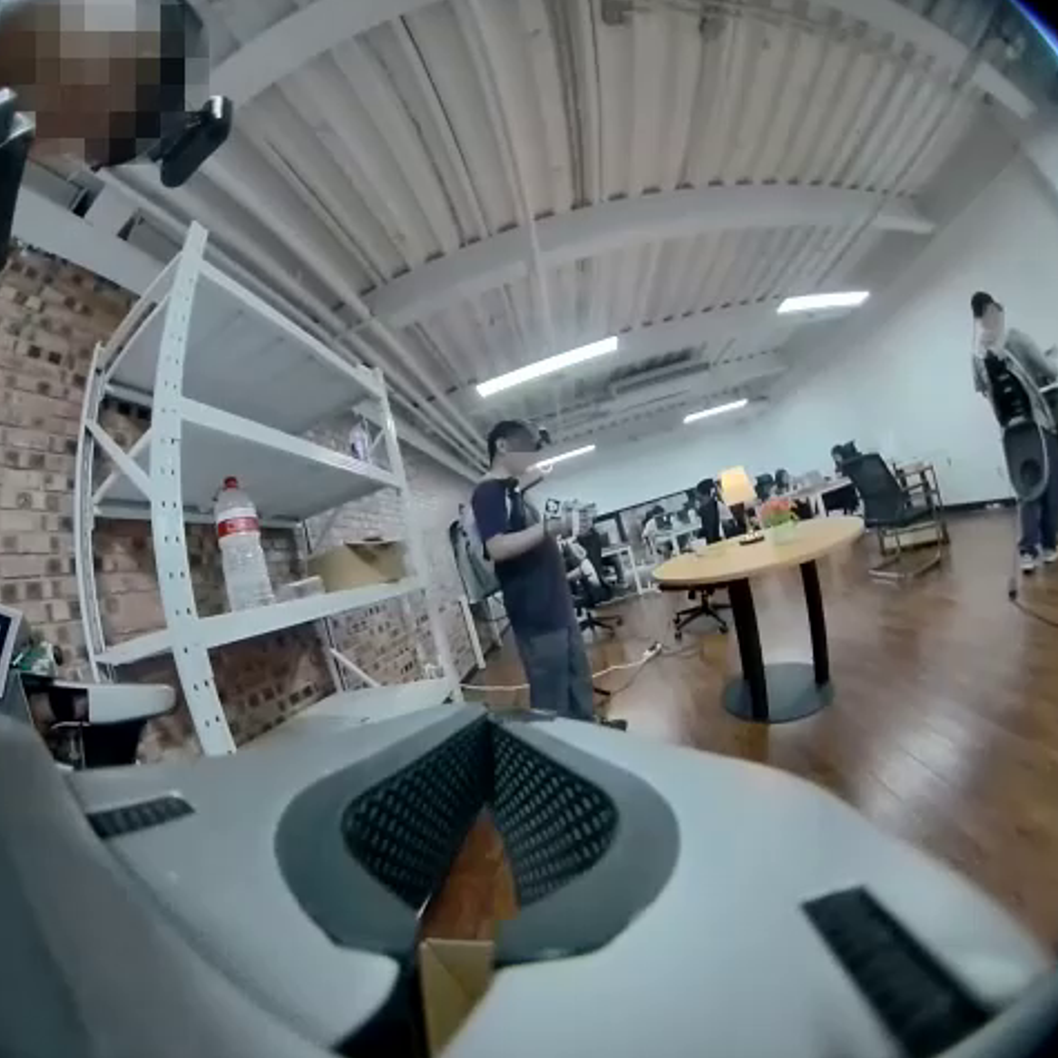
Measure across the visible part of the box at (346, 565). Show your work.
Actual size ≈ 29.4 cm
Edge pixels: (311, 572), (403, 556)
Size in the image = √((403 - 311)² + (572 - 556)²) = 93 px
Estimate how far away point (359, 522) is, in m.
2.073
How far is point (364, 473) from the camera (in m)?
1.088
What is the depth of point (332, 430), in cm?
217.7
